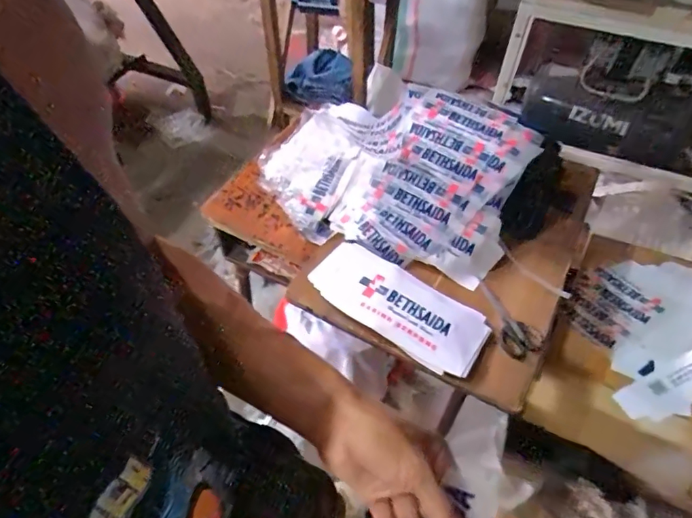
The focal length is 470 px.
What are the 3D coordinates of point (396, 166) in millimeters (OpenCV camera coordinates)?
(94, -171, 869)

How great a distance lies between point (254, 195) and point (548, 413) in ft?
2.76

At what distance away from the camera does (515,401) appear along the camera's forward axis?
0.67 metres

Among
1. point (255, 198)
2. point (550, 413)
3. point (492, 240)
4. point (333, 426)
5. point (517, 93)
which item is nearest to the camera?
point (333, 426)

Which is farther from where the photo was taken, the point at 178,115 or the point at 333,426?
the point at 178,115

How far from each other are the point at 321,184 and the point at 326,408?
0.61 meters

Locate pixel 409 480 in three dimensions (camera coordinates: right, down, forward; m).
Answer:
(0.049, 0.170, 0.363)

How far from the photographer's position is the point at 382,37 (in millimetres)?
1379

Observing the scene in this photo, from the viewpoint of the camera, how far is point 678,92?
1762 millimetres

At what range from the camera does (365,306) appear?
2.406ft

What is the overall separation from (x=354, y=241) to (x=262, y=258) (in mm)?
248

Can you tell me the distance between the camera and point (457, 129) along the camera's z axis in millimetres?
881

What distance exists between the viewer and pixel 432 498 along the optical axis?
35.9cm

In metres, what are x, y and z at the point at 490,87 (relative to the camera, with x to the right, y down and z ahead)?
(0.657, -0.779, 2.142)

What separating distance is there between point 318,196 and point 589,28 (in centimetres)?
132.1

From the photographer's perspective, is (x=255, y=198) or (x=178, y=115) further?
(x=178, y=115)

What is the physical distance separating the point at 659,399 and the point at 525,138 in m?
0.52

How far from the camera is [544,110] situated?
208.2 cm

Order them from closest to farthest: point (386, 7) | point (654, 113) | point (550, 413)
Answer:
1. point (550, 413)
2. point (386, 7)
3. point (654, 113)

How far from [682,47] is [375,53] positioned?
3.363ft

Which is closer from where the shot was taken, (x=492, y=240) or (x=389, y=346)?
(x=389, y=346)

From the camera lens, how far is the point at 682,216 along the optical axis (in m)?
1.68

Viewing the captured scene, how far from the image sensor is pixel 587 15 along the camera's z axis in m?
1.57
